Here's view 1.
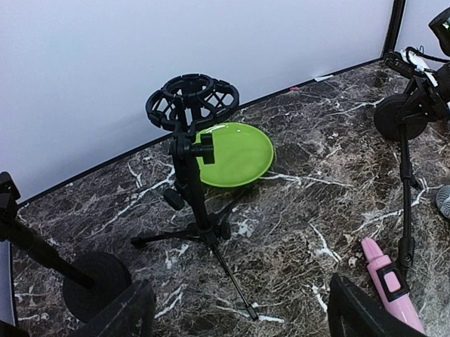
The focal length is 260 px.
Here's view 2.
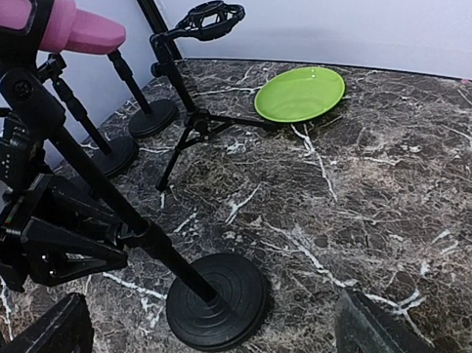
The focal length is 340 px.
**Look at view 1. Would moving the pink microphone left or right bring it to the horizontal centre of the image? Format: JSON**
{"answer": "left"}

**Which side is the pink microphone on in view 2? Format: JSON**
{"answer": "left"}

